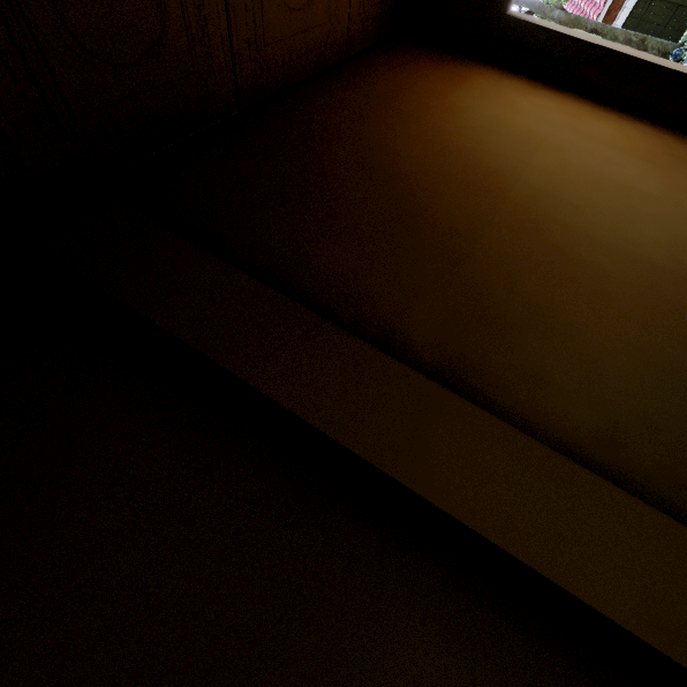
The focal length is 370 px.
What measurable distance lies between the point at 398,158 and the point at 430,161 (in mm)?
161

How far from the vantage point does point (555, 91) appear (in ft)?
8.11

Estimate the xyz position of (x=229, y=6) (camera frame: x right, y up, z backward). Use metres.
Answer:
(-0.46, 1.39, -1.54)

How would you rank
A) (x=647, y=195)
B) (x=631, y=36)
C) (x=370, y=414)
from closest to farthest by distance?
(x=370, y=414)
(x=647, y=195)
(x=631, y=36)

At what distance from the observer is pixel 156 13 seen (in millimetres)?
1322

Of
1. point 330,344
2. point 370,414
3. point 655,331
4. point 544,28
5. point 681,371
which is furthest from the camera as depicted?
point 544,28

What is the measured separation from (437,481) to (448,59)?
2934mm

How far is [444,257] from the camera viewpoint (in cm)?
142

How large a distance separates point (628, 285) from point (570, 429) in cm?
78

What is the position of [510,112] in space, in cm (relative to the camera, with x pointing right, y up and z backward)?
(101, 140, -221)

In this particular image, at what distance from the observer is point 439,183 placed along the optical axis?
1.70 meters

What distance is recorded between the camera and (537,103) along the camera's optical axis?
91.8 inches

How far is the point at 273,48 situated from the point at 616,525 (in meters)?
2.36

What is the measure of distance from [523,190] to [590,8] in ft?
93.7

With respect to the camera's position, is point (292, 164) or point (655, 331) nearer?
point (655, 331)

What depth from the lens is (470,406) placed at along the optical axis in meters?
1.01

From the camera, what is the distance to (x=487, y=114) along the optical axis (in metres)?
2.16

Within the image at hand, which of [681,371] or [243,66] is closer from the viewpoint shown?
[681,371]

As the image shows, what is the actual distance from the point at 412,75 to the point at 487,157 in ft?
3.09

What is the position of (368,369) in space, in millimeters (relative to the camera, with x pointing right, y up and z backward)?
(74, -74, -1044)

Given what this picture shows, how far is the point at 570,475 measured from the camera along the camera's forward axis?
36.5 inches

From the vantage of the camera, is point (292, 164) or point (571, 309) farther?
point (292, 164)

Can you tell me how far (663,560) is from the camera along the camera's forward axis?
0.84m
